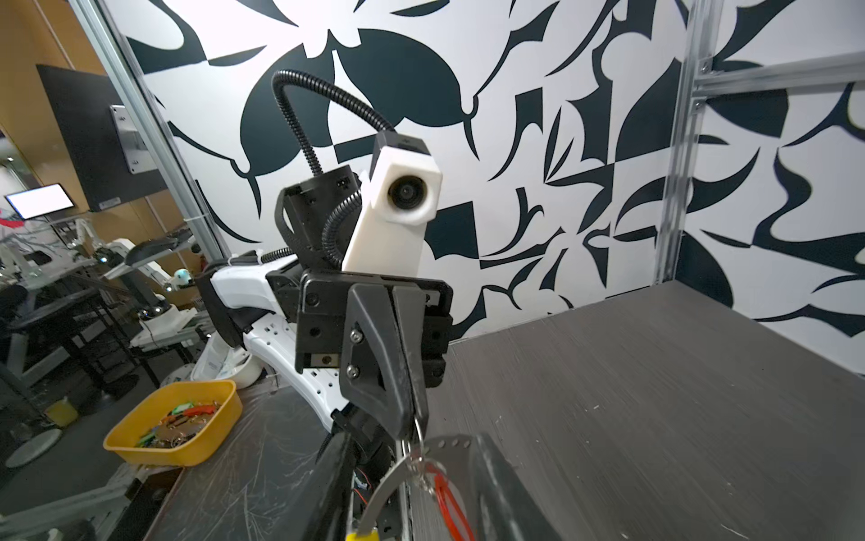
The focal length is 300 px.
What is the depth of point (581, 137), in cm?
64.5
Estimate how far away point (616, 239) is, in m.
0.75
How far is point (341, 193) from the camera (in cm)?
24.4
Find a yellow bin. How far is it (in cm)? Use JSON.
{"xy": [178, 393], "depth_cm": 71.4}
